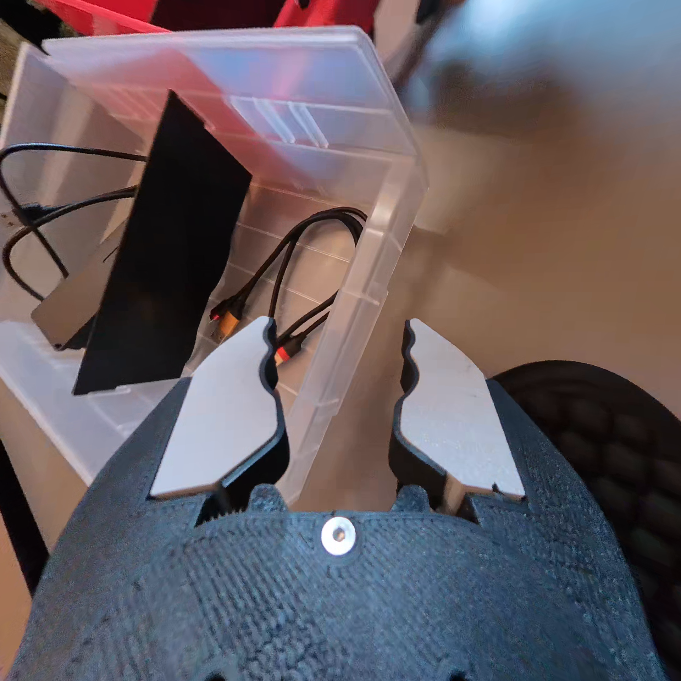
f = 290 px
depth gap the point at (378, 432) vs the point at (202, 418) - 11.2 centimeters.
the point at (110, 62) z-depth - 16.8 centimeters.
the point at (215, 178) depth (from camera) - 20.5 centimeters.
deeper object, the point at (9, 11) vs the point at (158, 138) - The point at (9, 11).
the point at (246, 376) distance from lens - 9.0 centimeters.
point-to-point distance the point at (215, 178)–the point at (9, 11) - 246.1 centimeters.
